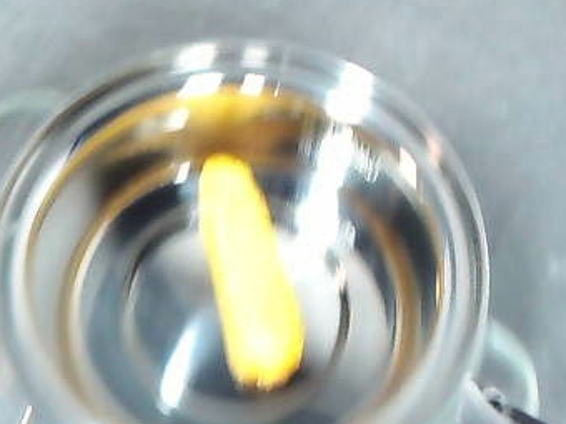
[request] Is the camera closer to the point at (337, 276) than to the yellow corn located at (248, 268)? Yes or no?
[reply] No.
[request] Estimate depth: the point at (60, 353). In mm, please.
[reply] That's 362 millimetres.
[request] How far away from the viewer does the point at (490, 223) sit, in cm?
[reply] Roughly 50.7 centimetres from the viewpoint.
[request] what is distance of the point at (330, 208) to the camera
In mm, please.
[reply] Close to 437 millimetres.
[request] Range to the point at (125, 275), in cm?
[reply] The camera is 44.4 centimetres from the point at (125, 275).
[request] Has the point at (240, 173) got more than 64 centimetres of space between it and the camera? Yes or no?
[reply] No.
